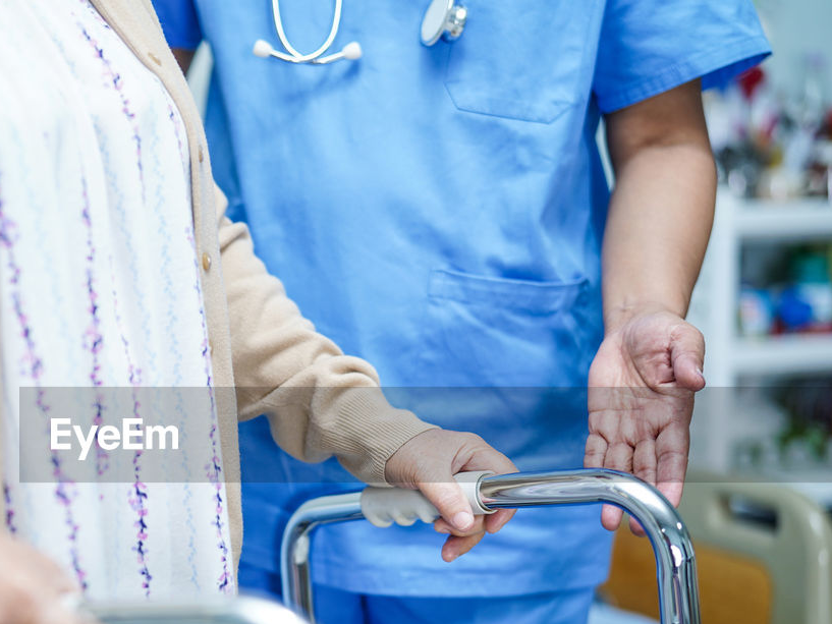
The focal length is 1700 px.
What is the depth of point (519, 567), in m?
1.69
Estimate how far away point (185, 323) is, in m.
1.42
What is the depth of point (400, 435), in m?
1.49
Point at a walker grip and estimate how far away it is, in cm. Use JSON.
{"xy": [416, 502], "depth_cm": 142.7}
